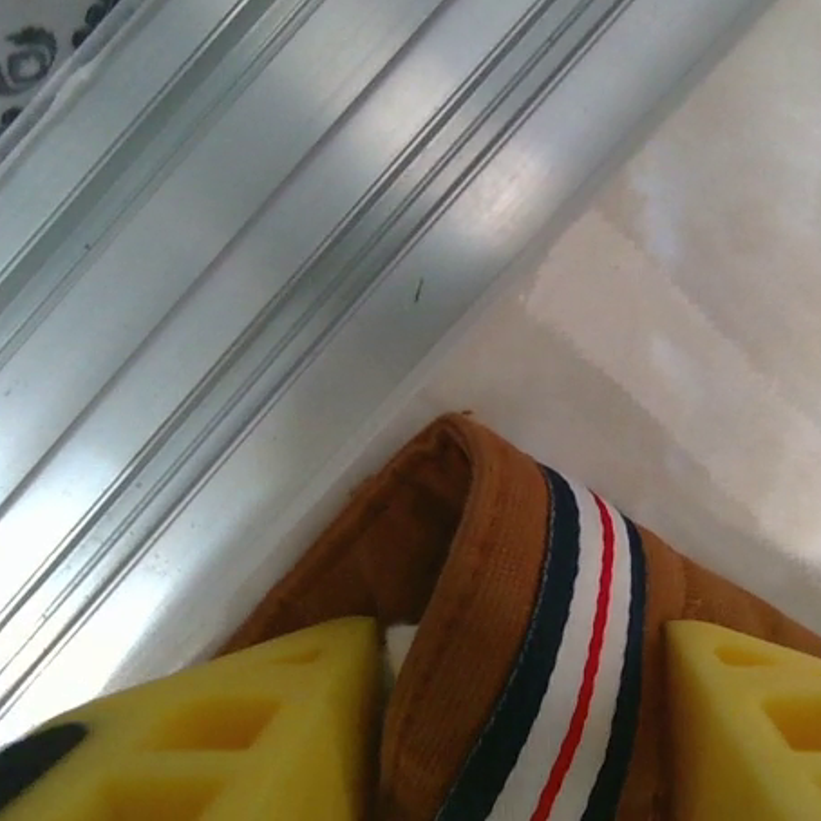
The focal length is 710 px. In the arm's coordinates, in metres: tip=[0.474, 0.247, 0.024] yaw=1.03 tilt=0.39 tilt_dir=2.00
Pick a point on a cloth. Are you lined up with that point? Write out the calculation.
Cloth: pixel (463, 539)
Spot straight below the gripper: (520, 652)
Error right in the picture ≈ -0.010 m
Error up in the picture ≈ 0.021 m
Picture right, in the arm's axes = (cos(yaw), sin(yaw)) = (cos(1.03), sin(1.03)) = (0.515, 0.857)
Picture up, in the arm's axes = (-sin(yaw), cos(yaw)) = (-0.857, 0.515)
Move = error right * picture right + error up * picture up = -0.010 * (0.515, 0.857) + 0.021 * (-0.857, 0.515) = (-0.023, 0.002) m
Target = tip + move = (0.474, 0.247) + (-0.023, 0.002) = (0.451, 0.249) m
Length of the move = sqrt((-0.023)^2 + 0.002^2) = 0.023 m
Lined up (within 0.02 m)? 0.023 >= 0.02, so no
